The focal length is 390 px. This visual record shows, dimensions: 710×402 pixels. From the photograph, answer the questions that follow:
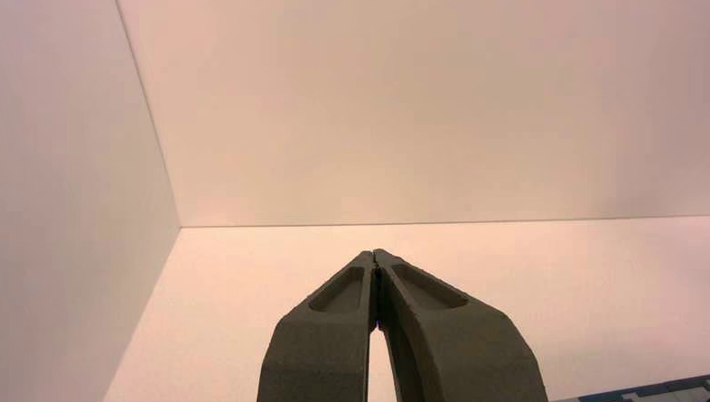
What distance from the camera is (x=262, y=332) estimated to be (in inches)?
20.96

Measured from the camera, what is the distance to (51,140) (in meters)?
0.367

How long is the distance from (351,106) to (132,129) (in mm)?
305

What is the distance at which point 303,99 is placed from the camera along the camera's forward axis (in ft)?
1.872

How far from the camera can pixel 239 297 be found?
57.6cm

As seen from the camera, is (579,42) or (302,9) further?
(579,42)

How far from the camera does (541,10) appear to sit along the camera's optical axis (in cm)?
52.3

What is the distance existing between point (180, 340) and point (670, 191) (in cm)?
85.6

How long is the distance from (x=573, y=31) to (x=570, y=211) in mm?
325

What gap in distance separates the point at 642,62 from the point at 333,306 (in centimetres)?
68.5

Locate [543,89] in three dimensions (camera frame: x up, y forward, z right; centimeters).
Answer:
(16.7, 58.9, 28.2)

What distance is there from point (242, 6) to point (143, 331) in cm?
45.3

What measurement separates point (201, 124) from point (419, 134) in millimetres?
333

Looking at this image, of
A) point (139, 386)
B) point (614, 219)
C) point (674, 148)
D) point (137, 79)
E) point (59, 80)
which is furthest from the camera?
point (614, 219)

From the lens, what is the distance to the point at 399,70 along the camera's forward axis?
21.90 inches

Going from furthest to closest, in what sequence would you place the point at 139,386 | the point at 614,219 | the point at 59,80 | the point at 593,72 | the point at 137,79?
1. the point at 614,219
2. the point at 593,72
3. the point at 137,79
4. the point at 139,386
5. the point at 59,80

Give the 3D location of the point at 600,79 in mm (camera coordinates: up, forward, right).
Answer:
(182, 587, 367)

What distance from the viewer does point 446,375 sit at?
0.229ft

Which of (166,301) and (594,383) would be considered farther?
(166,301)

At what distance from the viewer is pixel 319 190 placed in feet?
2.179

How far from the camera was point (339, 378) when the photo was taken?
6.9 centimetres

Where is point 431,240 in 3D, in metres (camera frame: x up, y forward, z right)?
(-0.069, 0.681, 0.132)

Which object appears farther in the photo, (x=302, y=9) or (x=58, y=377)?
(x=302, y=9)
